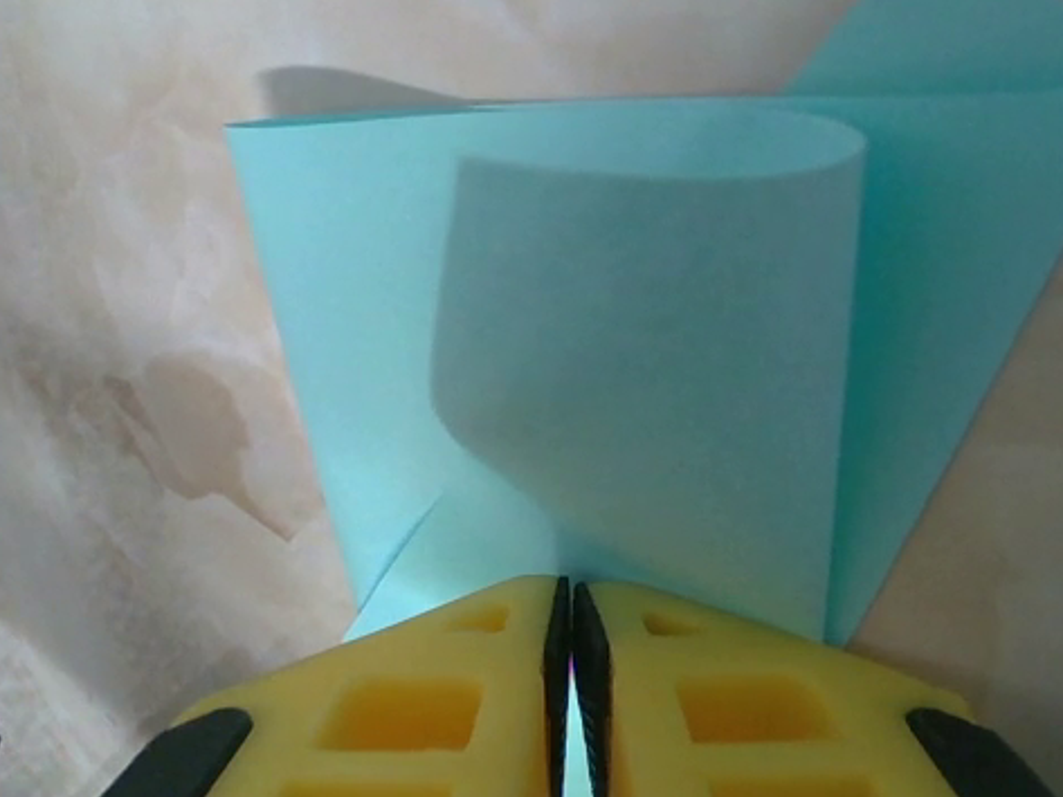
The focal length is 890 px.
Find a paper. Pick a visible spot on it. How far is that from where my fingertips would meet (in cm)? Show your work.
Where the fingertips would meet: at (583, 619), depth ≈ 9.3 cm
Paper: at (565, 315), depth ≈ 7.9 cm
Ahead = object depth − fingertip depth = 7.9 − 9.3 = -1.4 cm
Right of the fingertips ≈ -0.2 cm
Down from the fingertips ≈ -3.3 cm
Total distance = √(ahead² + right² + down²) = √((-1.4)² + (-0.2)² + (-3.3)²) = 3.6 cm
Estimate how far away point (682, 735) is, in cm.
6.2
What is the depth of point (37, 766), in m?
0.289
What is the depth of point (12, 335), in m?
0.165
